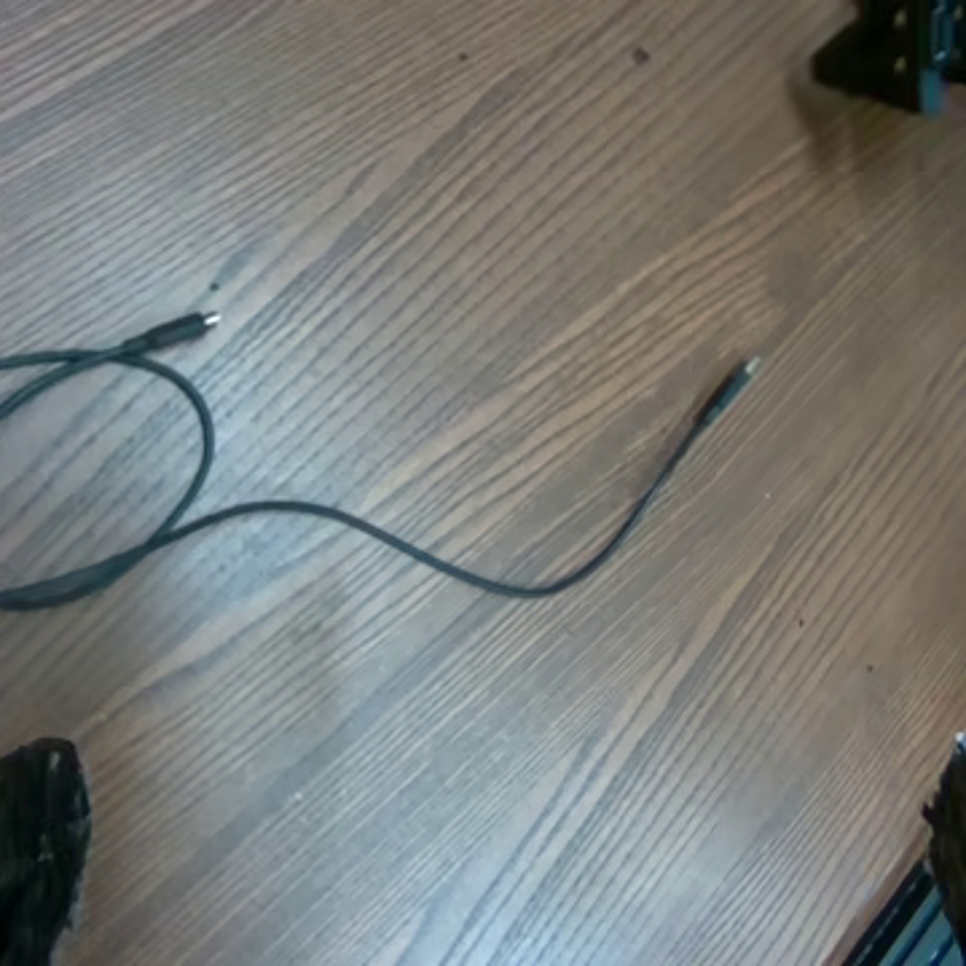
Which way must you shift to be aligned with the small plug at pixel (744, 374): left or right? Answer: right
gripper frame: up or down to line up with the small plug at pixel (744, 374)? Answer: down
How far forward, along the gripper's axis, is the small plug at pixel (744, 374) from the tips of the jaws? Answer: 0.389 m
